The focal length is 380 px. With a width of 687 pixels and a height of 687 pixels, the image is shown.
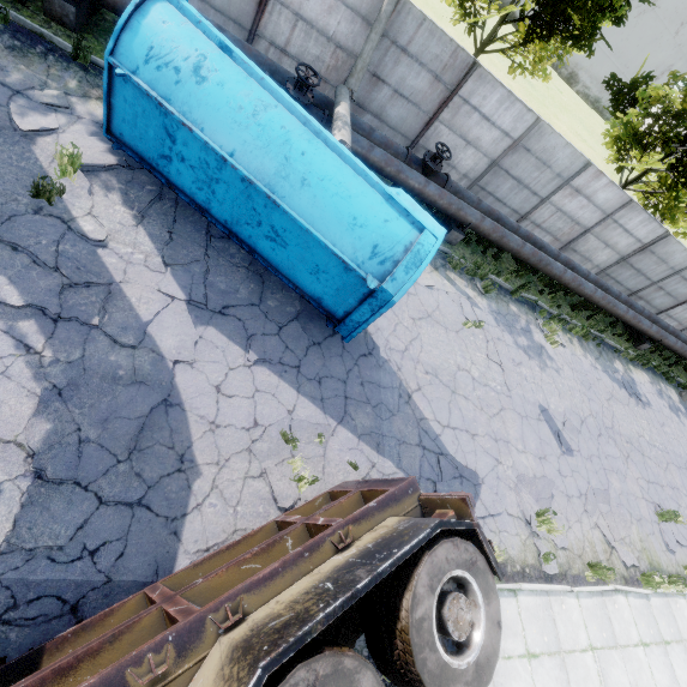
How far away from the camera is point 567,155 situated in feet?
43.5

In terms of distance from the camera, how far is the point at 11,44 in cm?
710

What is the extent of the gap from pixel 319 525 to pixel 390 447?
3.63m

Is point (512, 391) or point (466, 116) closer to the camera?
point (512, 391)

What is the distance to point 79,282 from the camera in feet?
18.7

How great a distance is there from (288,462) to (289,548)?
2122 millimetres

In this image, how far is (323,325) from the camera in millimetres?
7997

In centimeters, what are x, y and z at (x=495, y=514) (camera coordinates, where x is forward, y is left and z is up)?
(810, -321, -360)

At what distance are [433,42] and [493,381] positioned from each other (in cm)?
963

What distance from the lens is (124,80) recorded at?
5.67 metres

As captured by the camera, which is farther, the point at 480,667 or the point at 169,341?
the point at 169,341

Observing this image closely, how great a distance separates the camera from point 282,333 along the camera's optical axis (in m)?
7.33

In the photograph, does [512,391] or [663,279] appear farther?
[663,279]

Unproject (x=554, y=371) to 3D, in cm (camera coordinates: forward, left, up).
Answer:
(1258, -697, -89)

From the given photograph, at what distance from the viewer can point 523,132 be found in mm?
12590

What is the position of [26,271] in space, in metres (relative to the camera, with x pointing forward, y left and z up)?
(5.41, 4.42, 1.01)

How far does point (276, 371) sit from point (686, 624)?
40.9 feet

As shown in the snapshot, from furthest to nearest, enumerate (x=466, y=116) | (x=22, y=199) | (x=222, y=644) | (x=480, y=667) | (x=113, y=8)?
1. (x=466, y=116)
2. (x=113, y=8)
3. (x=22, y=199)
4. (x=480, y=667)
5. (x=222, y=644)

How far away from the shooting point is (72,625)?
4.12 metres

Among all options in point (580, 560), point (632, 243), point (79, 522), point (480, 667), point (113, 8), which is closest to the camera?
point (480, 667)

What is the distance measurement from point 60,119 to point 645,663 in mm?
16159

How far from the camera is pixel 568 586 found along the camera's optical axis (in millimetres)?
8073

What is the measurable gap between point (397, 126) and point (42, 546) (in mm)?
13518
